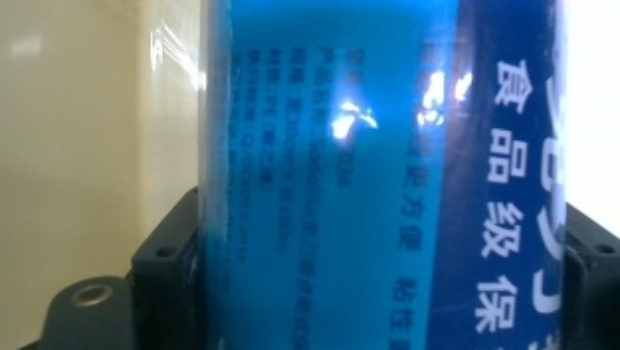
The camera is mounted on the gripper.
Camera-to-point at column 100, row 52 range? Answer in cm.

23.8

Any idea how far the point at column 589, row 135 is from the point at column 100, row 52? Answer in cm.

30.5

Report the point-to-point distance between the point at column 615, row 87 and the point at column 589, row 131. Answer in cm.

3.3

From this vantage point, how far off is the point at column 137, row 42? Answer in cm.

24.6

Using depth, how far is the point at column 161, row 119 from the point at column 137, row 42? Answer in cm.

4.5

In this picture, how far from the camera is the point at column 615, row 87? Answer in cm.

27.7

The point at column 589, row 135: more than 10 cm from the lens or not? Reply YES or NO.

YES.

